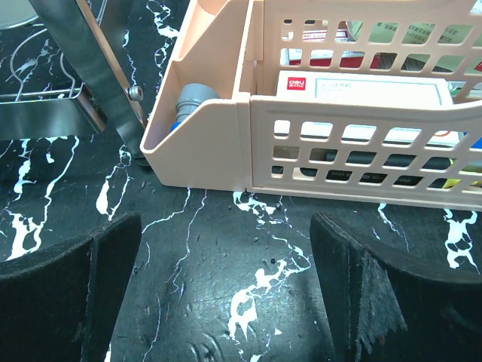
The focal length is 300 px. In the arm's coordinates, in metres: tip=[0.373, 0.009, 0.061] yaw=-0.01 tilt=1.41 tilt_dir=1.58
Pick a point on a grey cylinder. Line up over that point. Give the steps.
Grey cylinder: at (191, 101)
Going straight down, the gripper lands at: (233, 248)
Gap right in the picture: about -0.027 m
Gap up in the picture: about 0.096 m
Picture right, in the arm's axes = (cos(yaw), sin(yaw)) = (cos(-0.01), sin(-0.01)) = (1.000, -0.010)
Picture up, in the arm's axes = (-sin(yaw), cos(yaw)) = (0.010, 1.000)
Move = gap right * picture right + gap up * picture up = -0.027 * (1.000, -0.010) + 0.096 * (0.010, 1.000) = (-0.026, 0.096) m
Goal = tip + move = (0.373, 0.009) + (-0.026, 0.096) = (0.347, 0.105) m
Distance to move = sqrt((-0.026)^2 + 0.096^2) = 0.099 m
Already lined up (within 0.02 m)? 0.099 >= 0.02, so no
